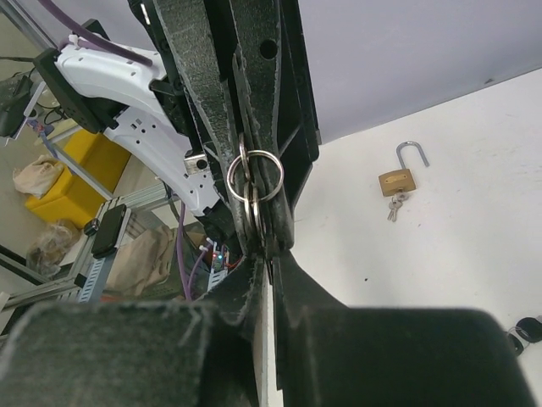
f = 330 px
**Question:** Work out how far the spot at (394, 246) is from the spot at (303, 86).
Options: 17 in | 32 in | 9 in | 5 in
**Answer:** 17 in

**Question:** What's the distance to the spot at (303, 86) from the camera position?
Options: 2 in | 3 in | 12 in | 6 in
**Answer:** 6 in

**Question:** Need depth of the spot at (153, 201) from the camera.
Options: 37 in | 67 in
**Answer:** 37 in

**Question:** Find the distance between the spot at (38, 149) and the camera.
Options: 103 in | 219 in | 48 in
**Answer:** 103 in

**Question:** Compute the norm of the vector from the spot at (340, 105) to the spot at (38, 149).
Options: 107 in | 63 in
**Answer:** 107 in

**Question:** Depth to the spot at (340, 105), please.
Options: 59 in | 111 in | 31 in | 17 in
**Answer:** 31 in

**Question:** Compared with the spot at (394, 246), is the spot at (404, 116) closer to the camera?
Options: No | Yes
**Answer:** No

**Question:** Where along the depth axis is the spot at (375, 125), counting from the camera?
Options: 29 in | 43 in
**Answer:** 29 in

